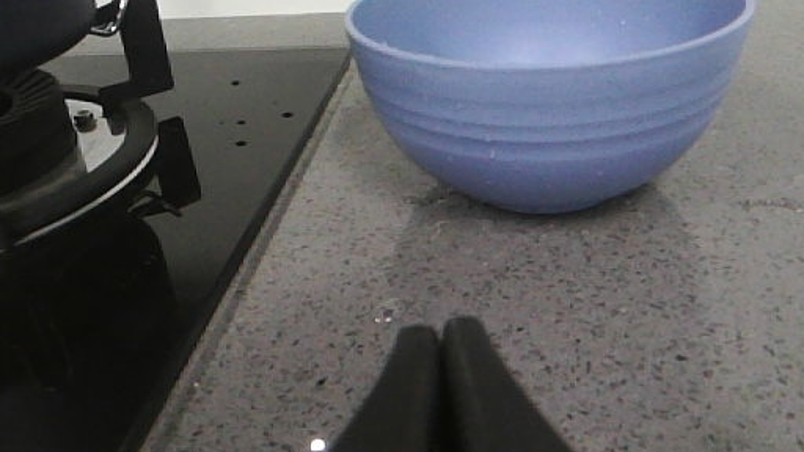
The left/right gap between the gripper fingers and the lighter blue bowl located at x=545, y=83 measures 3.1 centimetres right.
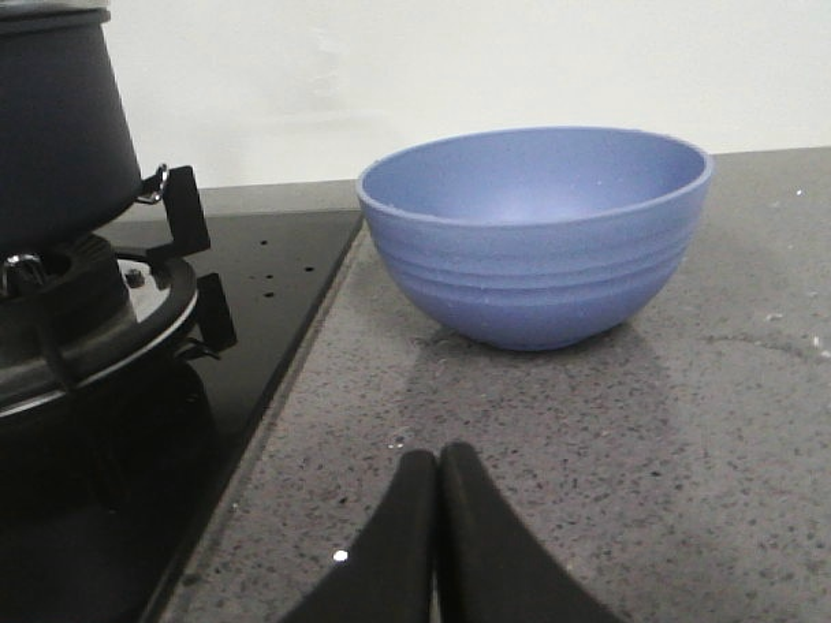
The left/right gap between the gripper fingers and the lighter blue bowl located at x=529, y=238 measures 3.1 centimetres right.
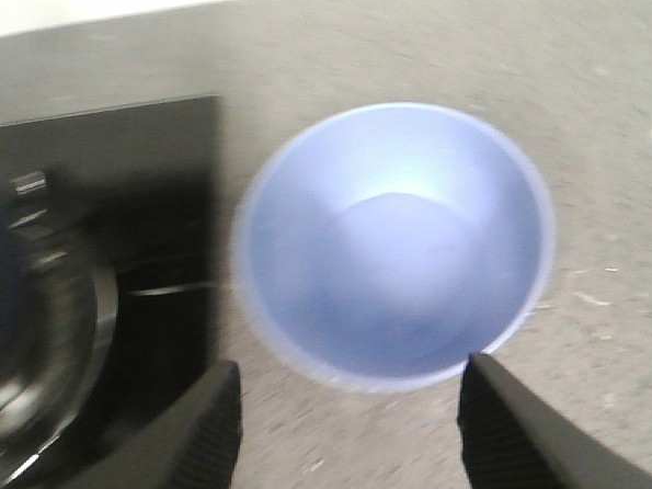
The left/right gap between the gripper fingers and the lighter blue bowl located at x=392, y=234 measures 2.5 centimetres right.
